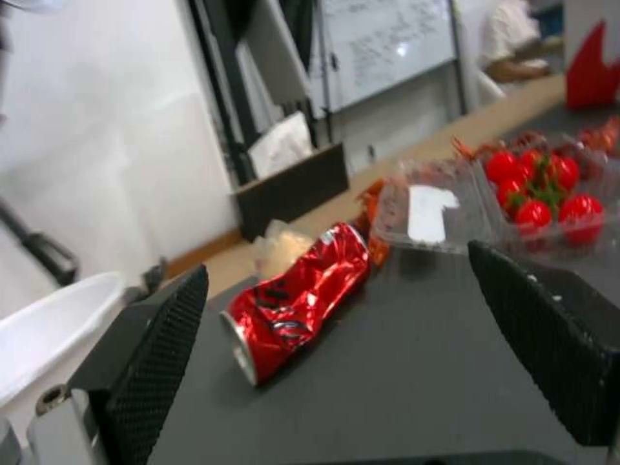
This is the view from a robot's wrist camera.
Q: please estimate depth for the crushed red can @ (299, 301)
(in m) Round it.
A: 0.26 m
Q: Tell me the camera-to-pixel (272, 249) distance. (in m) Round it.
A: 0.33 m
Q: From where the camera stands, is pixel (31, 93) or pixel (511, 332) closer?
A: pixel (511, 332)
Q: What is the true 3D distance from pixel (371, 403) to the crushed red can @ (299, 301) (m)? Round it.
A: 0.09 m
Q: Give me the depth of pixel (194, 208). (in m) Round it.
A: 0.60 m
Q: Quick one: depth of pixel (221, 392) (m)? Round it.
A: 0.26 m
